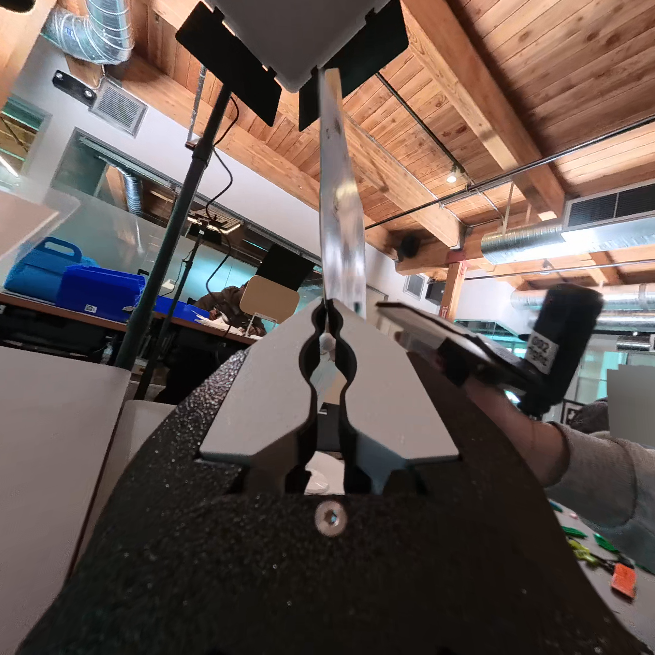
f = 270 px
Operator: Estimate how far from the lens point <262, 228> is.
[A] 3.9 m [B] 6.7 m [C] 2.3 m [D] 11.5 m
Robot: [A] 3.9 m
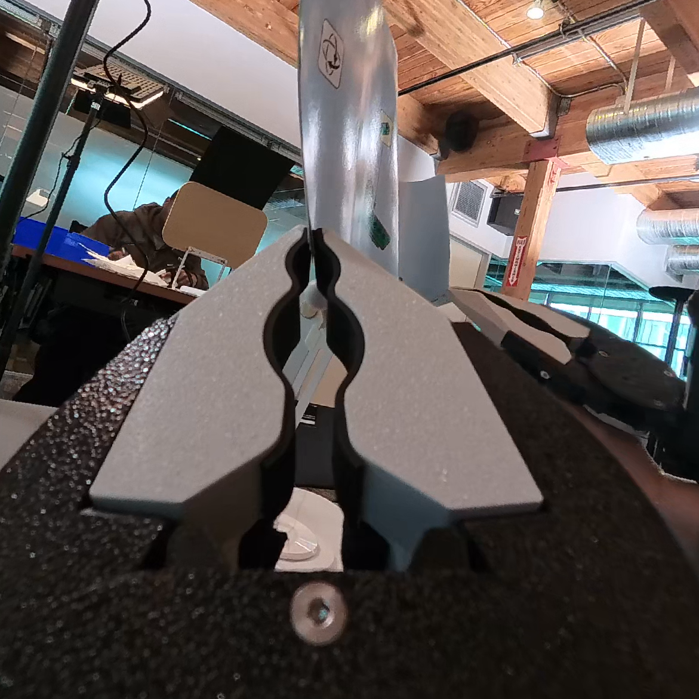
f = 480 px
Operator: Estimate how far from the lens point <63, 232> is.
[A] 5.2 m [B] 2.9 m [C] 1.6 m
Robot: [C] 1.6 m
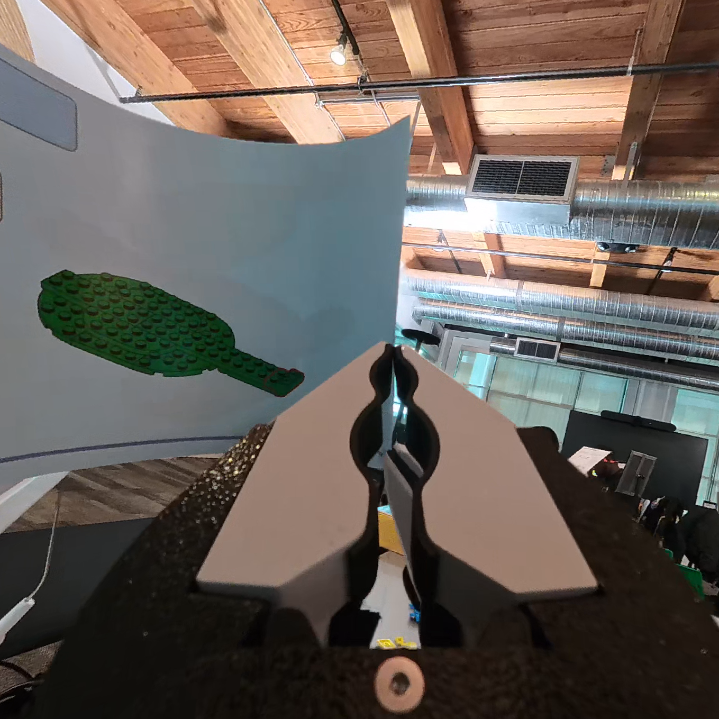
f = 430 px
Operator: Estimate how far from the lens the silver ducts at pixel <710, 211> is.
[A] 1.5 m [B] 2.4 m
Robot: [B] 2.4 m
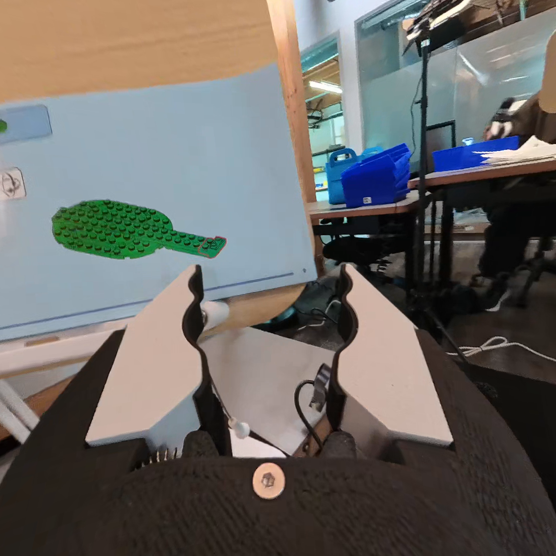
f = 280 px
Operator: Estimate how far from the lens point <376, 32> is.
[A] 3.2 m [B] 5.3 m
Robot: [A] 3.2 m
